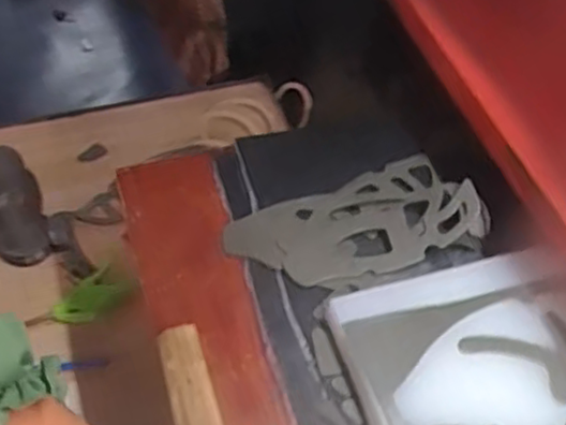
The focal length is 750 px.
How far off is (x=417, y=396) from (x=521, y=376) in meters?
0.08

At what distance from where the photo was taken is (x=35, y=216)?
98.2 cm

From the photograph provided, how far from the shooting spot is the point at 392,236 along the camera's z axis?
2.155ft

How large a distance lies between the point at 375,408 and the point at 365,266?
142mm

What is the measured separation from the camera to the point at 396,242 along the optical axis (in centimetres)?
65.4

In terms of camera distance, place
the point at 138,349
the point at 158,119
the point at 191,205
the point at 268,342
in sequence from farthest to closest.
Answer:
the point at 158,119 → the point at 138,349 → the point at 191,205 → the point at 268,342

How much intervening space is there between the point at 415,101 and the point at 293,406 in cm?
33.2

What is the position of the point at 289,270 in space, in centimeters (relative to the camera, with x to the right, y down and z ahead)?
(0.6, 5.0, 63.8)

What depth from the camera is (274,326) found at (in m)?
0.61

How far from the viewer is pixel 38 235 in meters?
0.97

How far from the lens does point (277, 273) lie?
2.096 ft

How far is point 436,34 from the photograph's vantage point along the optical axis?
0.62 metres

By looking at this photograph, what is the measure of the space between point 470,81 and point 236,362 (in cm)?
29.9

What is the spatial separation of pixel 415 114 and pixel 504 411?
312 mm

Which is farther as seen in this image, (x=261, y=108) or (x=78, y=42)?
(x=78, y=42)

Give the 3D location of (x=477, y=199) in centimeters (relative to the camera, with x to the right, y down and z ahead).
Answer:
(16.7, -1.2, 65.2)

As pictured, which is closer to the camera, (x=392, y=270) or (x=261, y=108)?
(x=392, y=270)

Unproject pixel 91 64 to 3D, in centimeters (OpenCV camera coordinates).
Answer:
(-39.5, -30.5, 153.6)

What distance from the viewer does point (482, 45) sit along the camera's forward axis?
60.6cm

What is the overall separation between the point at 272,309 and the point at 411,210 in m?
0.16

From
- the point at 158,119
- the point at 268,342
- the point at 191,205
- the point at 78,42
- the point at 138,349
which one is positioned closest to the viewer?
the point at 268,342

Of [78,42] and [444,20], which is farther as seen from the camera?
[78,42]

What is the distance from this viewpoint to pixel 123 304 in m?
0.89
